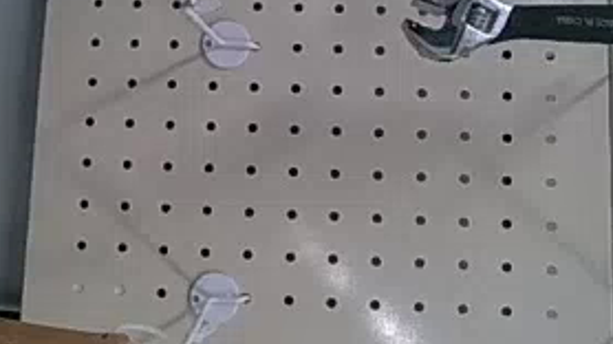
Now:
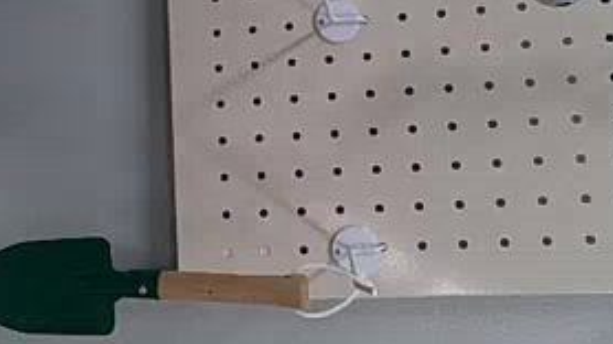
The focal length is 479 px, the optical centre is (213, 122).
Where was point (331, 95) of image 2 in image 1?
[211, 125]
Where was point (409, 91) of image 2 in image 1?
[294, 130]
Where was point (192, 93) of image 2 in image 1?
[61, 106]
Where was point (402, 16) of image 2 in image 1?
[297, 47]
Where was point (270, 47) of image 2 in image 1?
[151, 65]
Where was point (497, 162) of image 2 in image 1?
[377, 217]
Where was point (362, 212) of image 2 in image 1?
[229, 258]
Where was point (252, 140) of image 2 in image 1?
[119, 165]
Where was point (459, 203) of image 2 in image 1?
[333, 258]
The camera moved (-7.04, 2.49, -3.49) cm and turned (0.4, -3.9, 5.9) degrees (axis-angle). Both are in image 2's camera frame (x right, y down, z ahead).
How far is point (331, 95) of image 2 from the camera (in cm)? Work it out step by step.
In image 1: (211, 125)
Lens distortion: small
With the camera's turn undone = (211, 125) rotated by (-0.4, 3.9, -5.9) degrees = (244, 127)
Disparity in x = 244 - 331 = -87 px
Pixels from centre = 244 - 213 = 31 px
Depth = (focal length · move right - pixels from centre · move ahead) / disparity = (479 · (-7.04) - 31 · (-3.49)) / (-87) = (-3372.16 - (-108.19)) / (-87) = -3263.97 / (-87) = 37.5 cm
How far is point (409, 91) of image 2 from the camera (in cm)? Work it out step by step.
In image 1: (294, 130)
Lens distortion: small
With the camera's turn undone = (294, 130) rotated by (-0.4, 3.9, -5.9) degrees = (329, 123)
Disparity in x = 329 - 409 = -80 px
Pixels from centre = 329 - 213 = 116 px
Depth = (focal length · move right - pixels from centre · move ahead) / disparity = (479 · (-7.04) - 116 · (-3.49)) / (-80) = (-3372.16 - (-404.84)) / (-80) = -2967.32 / (-80) = 37.1 cm
